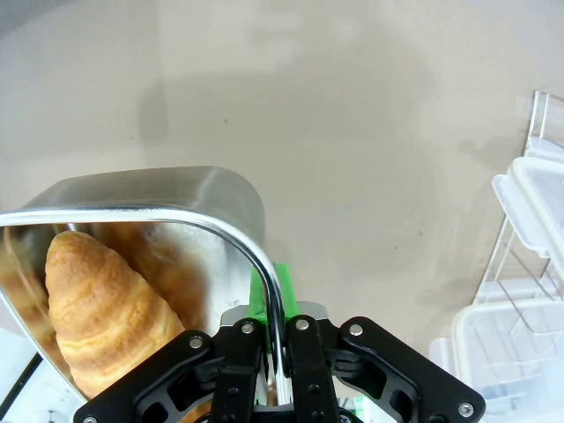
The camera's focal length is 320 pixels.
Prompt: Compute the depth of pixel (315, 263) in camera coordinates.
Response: 0.282 meters

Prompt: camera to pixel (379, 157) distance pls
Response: 0.235 meters

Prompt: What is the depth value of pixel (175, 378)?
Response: 0.085 meters

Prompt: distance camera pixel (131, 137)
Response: 0.241 meters

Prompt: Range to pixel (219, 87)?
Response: 0.219 meters

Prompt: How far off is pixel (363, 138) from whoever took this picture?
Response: 0.230 meters

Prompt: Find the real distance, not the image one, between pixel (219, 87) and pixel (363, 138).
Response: 0.113 meters

